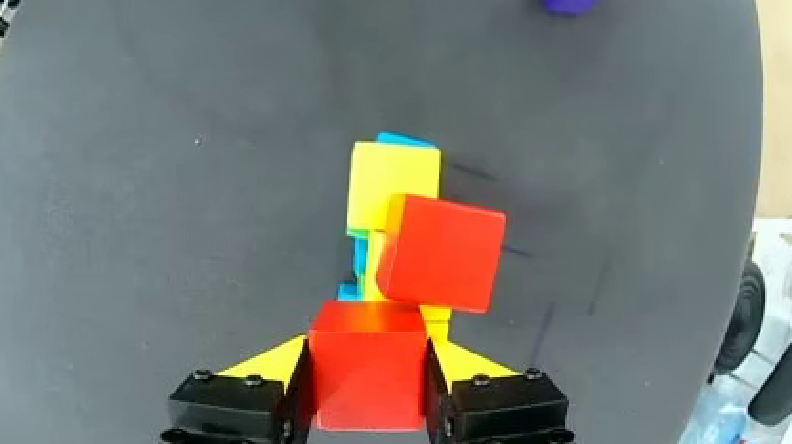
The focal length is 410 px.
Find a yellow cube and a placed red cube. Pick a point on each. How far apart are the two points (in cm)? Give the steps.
Yellow cube: at (384, 170), depth: about 13.8 cm
Placed red cube: at (439, 258), depth: about 11.1 cm
Offset across the image: about 3.0 cm
Depth offset = 13.8 - 11.1 = 2.7 cm
Distance = sqrt(offset across the image^2 + depth offset^2) = sqrt(3.0^2 + 2.7^2) = 4.0 cm
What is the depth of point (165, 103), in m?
0.214
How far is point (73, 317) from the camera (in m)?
0.204
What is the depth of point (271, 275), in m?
0.218
